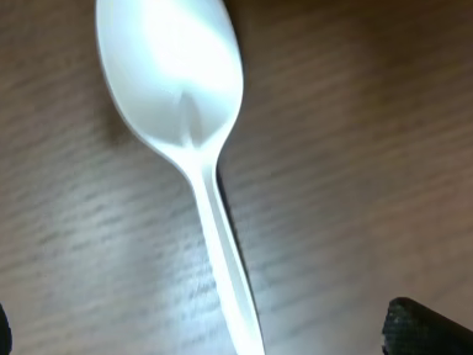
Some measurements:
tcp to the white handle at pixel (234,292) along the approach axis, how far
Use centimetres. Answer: 4.9
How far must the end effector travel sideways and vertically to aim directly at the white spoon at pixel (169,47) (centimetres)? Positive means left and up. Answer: [+0.6, +6.0]
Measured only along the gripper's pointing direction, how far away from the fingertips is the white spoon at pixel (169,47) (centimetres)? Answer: 4.6
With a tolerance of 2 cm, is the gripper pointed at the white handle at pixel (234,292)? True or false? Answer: False
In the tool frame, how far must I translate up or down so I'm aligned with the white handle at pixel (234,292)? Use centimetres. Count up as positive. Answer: -2.9
